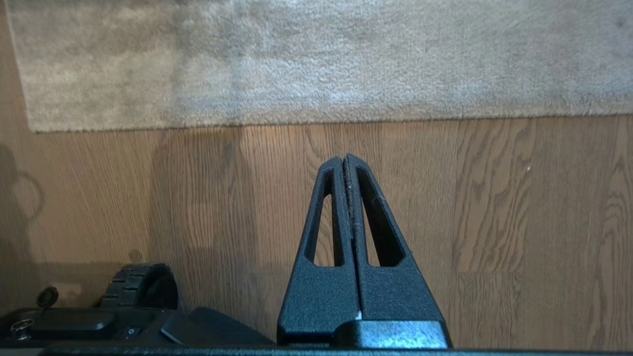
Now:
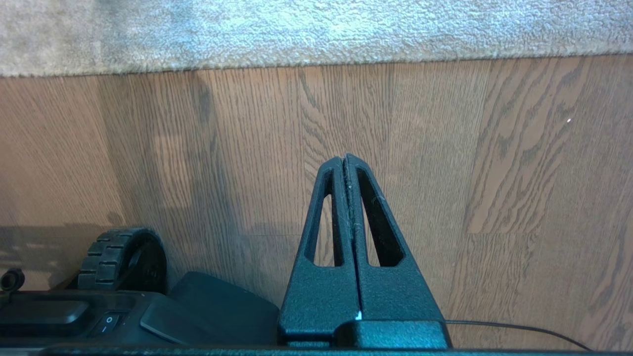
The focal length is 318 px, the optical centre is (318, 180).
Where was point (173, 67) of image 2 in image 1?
[205, 124]
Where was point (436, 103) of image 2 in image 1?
[417, 154]
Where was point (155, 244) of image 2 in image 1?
[170, 279]
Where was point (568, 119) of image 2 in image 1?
[528, 168]
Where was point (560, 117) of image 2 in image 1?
[521, 166]
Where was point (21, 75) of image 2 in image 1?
[84, 130]
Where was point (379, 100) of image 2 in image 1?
[371, 151]
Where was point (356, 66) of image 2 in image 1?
[351, 125]
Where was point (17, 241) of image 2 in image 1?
[41, 278]
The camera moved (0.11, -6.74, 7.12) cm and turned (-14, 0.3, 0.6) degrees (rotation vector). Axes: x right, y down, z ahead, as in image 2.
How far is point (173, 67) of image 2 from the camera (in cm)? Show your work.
Match in image 1: (205, 124)
Lens distortion: small
With the camera's turn undone = (205, 124) rotated by (14, -0.3, -0.6) degrees = (193, 40)
Parallax in y = 40 - 67 = -27 px
Pixels from centre = 40 - 180 = -140 px
Depth = (focal length × move down - pixels from centre × move ahead) / parallax = (318 × (-6.74) - (-140) × 7.12) / (-27) = (-2143.32 - (-996.8)) / (-27) = -1146.52 / (-27) = 42.5 cm
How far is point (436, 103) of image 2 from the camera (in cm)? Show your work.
Match in image 1: (417, 154)
Lens distortion: small
With the camera's turn undone = (417, 154) rotated by (14, -0.3, -0.6) degrees = (420, 72)
Parallax in y = 72 - 103 = -31 px
Pixels from centre = 72 - 180 = -108 px
Depth = (focal length × move down - pixels from centre × move ahead) / parallax = (318 × (-6.74) - (-108) × 7.12) / (-31) = (-2143.32 - (-768.96)) / (-31) = -1374.36 / (-31) = 44.3 cm
